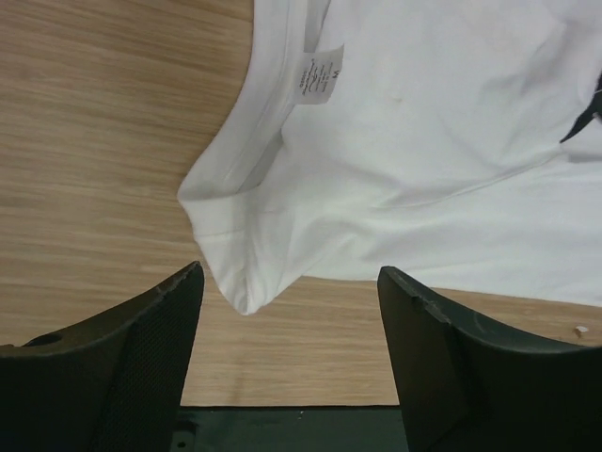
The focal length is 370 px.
> If the left and right halves of the photo were swapped, would the part of the white cloth at (431, 169) end up in the left half?
yes
> Would nudging the camera rightward bring the white cloth at (431, 169) closer to the middle of the view?
yes
